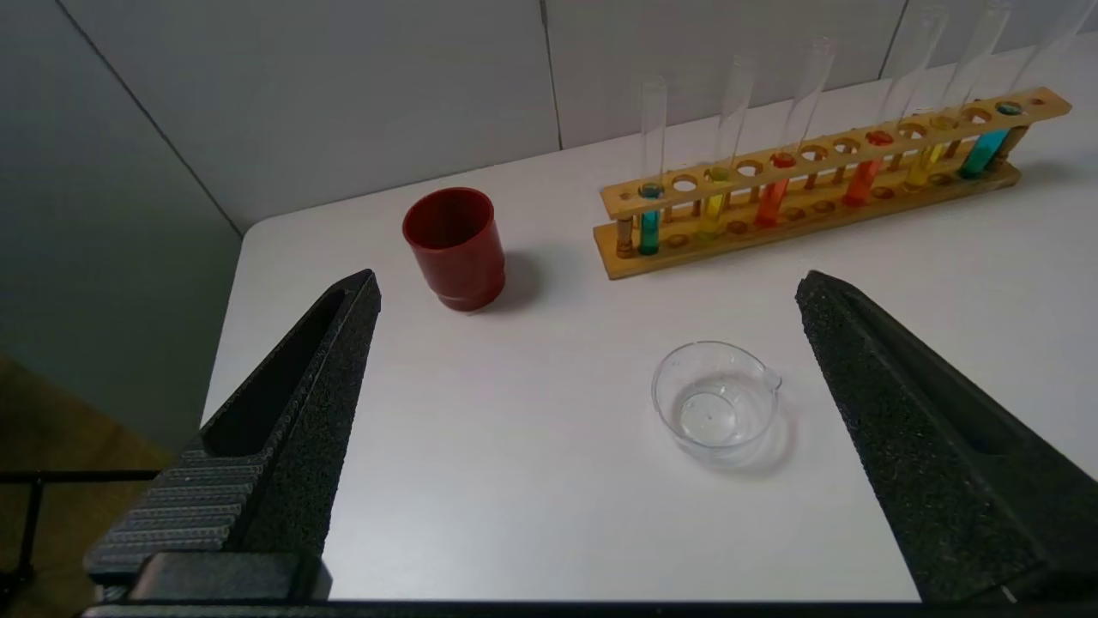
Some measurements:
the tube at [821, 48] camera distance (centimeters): 62.6
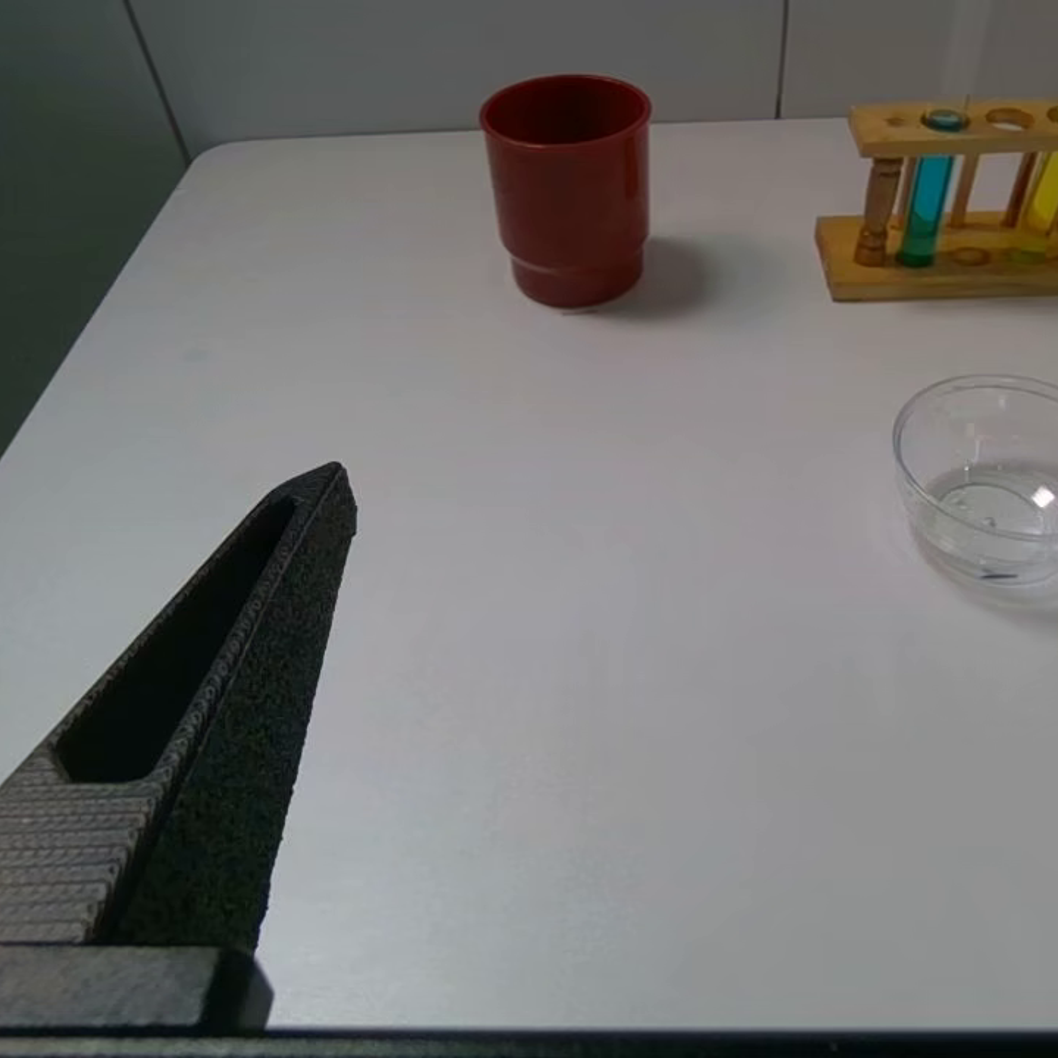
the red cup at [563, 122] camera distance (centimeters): 48.8
